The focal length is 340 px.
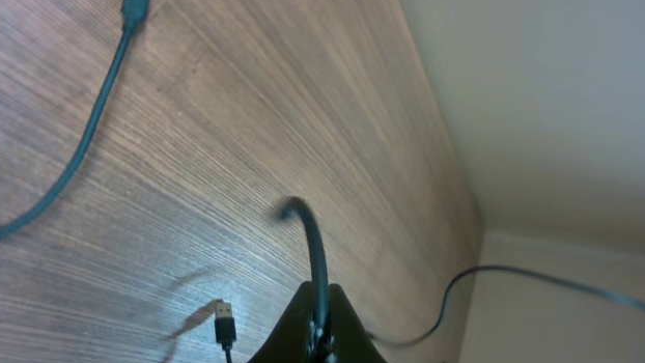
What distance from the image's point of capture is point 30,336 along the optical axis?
0.17 meters

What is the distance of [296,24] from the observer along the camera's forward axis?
1.004ft

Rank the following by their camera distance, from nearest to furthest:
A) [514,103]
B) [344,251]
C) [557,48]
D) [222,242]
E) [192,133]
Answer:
1. [192,133]
2. [222,242]
3. [344,251]
4. [557,48]
5. [514,103]

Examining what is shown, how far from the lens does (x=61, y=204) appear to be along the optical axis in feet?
0.58

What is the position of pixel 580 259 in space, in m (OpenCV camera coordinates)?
(0.644, 0.196, 0.828)

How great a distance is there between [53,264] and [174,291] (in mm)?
75

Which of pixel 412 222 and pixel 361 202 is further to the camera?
pixel 412 222

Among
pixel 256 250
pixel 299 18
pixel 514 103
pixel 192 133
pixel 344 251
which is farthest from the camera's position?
pixel 514 103

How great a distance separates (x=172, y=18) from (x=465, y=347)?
3.105ft

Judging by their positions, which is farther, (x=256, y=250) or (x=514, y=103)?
(x=514, y=103)

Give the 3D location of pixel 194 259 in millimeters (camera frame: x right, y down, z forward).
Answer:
(-92, 56, 241)

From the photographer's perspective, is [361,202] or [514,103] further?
[514,103]

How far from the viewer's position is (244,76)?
0.869 ft

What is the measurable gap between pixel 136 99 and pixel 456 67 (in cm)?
48.5

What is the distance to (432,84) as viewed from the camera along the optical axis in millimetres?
572

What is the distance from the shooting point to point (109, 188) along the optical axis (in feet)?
0.64

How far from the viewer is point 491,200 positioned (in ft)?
2.74

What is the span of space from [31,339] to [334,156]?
10.81 inches

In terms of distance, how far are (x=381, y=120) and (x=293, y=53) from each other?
0.17 metres

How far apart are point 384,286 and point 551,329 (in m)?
0.59

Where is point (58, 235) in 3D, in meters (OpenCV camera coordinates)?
(-0.140, 0.029, 0.177)

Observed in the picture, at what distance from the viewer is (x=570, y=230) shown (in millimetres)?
818

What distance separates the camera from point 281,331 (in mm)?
65
